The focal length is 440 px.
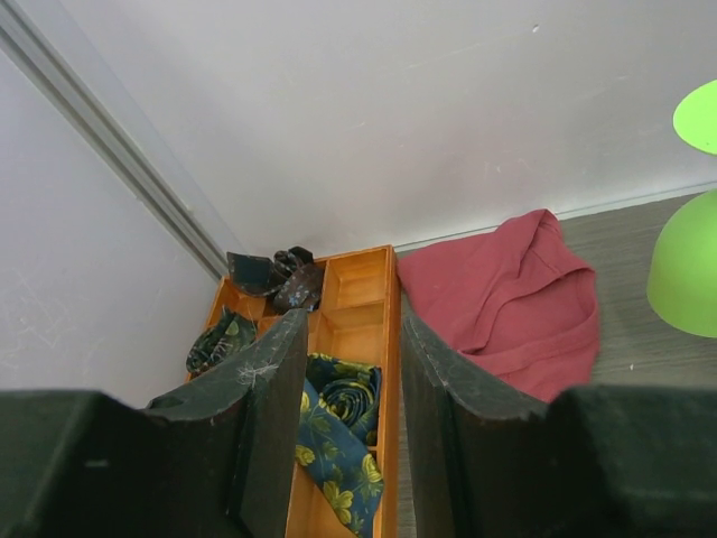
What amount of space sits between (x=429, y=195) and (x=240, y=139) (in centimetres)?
24.8

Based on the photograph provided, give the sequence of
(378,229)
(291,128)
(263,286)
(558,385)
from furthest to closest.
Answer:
(378,229) → (263,286) → (291,128) → (558,385)

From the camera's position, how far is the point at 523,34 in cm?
42.3

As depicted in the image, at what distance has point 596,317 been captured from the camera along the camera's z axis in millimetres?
430

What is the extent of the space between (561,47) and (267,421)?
479mm

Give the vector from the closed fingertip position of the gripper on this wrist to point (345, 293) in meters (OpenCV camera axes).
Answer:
(-0.016, 0.013, 0.448)

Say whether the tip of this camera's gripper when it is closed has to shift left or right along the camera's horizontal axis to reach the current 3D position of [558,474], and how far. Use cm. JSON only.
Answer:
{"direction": "right", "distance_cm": 2.1}

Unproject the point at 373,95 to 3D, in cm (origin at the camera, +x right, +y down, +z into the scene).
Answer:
(1.6, -19.1, 47.9)

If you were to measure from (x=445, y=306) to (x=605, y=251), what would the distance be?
0.644 ft

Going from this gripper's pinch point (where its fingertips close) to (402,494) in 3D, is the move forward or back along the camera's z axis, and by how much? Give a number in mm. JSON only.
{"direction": "forward", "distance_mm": 263}

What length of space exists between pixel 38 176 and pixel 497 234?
1.671 ft

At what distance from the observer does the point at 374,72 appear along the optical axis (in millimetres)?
460

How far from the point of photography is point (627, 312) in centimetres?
44.8

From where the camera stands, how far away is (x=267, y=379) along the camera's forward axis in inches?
3.46

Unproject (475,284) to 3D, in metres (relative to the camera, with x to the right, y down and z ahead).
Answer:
(0.132, 0.015, 0.499)

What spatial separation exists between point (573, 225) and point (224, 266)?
49.9 centimetres

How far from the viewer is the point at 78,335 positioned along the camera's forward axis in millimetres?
462

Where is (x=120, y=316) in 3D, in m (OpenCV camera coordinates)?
(-0.281, 0.054, 0.514)

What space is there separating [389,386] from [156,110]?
16.09 inches

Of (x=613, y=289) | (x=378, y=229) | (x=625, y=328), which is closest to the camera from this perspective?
(x=625, y=328)

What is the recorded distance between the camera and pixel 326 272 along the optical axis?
572 mm

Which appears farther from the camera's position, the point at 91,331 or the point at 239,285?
the point at 239,285

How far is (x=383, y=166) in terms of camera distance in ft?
1.792

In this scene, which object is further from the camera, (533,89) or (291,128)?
(291,128)

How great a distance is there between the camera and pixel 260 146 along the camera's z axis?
535mm

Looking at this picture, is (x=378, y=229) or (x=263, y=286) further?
(x=378, y=229)

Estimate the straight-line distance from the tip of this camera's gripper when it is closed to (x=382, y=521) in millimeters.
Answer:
284
